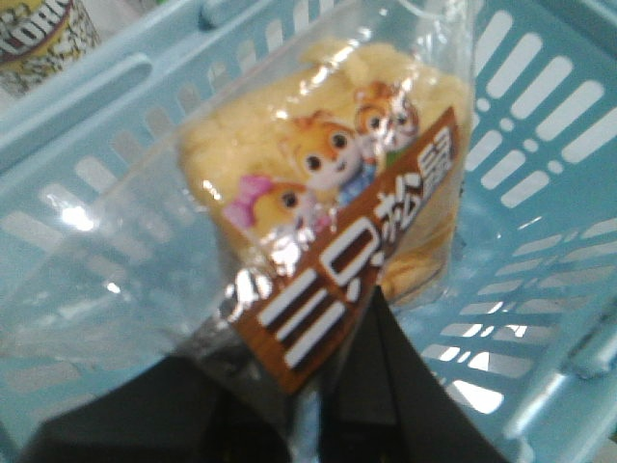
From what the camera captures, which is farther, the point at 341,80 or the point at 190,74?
the point at 190,74

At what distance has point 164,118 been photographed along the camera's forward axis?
0.24 metres

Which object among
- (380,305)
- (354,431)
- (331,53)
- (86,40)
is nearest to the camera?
(354,431)

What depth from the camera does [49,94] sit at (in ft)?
0.61

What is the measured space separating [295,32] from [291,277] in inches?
8.23

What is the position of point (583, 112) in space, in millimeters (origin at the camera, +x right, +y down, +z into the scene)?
(142, -51, 247)

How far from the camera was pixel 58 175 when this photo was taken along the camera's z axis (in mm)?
208

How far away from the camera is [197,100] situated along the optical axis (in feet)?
0.81

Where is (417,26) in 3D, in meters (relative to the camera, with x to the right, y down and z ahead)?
(0.033, -0.056, 0.146)

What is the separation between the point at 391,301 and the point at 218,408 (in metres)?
0.09

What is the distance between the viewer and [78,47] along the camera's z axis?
0.36 metres

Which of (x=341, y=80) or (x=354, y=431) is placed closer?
(x=354, y=431)

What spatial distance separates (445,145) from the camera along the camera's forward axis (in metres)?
0.12

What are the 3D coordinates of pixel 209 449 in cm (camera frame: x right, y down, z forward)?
(-1.4, 3.4, 6.8)

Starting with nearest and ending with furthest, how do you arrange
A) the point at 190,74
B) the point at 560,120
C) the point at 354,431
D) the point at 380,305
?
1. the point at 354,431
2. the point at 380,305
3. the point at 190,74
4. the point at 560,120

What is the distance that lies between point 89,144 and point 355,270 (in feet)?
0.53

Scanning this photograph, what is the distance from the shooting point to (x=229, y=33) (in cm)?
23.0

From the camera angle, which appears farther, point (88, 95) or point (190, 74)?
point (190, 74)

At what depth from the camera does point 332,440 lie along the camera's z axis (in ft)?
0.23

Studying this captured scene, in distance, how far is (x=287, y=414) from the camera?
0.08 meters

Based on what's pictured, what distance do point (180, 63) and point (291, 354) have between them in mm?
173

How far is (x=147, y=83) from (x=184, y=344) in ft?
0.51
